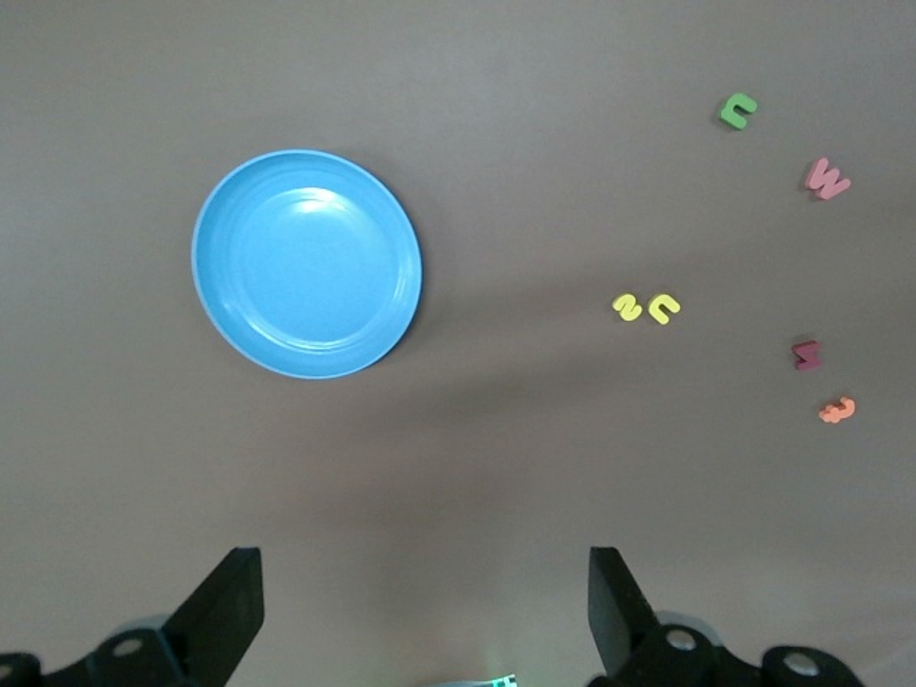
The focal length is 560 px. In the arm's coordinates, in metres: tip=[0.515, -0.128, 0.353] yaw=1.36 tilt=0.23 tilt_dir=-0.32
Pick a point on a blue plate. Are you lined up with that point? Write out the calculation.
Blue plate: pixel (307, 265)
Where the gripper would land: (459, 294)
Gap right in the image ≈ -0.135 m
Gap up in the image ≈ 0.030 m
Image right, in the arm's axes = (cos(yaw), sin(yaw)) = (cos(1.36), sin(1.36)) = (0.209, 0.978)
Image up, in the arm's axes = (-sin(yaw), cos(yaw)) = (-0.978, 0.209)
Move = gap right × image right + gap up × image up = -0.135 × (0.209, 0.978) + 0.030 × (-0.978, 0.209) = (-0.058, -0.126) m
New position = tip + move = (0.515, -0.128) + (-0.058, -0.126) = (0.457, -0.254) m
Distance to move = √((-0.058)² + (-0.126)²) = 0.139 m
Lined up (within 0.02 m)? 0.139 ≥ 0.02, so no
